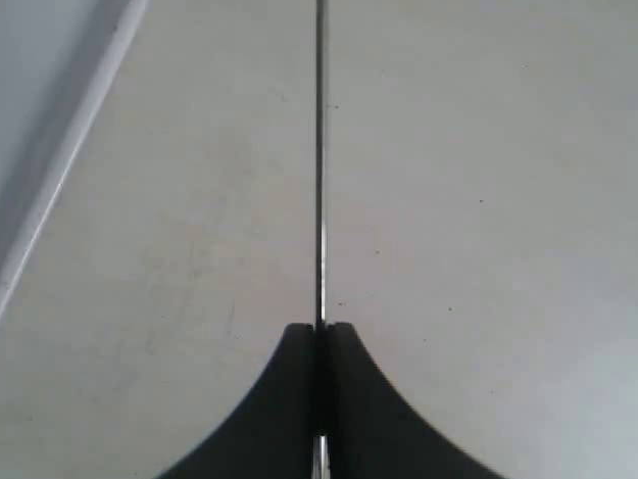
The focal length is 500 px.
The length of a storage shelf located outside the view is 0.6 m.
### Estimate the extra distance from the camera to the spot at pixel (x=473, y=246) compared with the spot at pixel (x=375, y=434).
~0.156 m.

### Estimate the distance that separates the spot at pixel (x=334, y=237) and the skewer at (x=321, y=149).
~0.038 m.

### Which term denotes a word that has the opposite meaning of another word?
An antonym

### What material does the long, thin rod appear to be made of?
The rod appears to be made of shiny metal.

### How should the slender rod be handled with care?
It should be held firmly but gently along its shaft, with its ends kept away from people and delicate surfaces.

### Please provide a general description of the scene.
Two dark gripper fingers reach in from the bottom of the view and meet around a slender, straight rod. Behind them is a pale, flat surface marked with small dark specks, and a light-coloured raised edge runs diagonally along the left side.

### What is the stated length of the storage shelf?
0.6 m

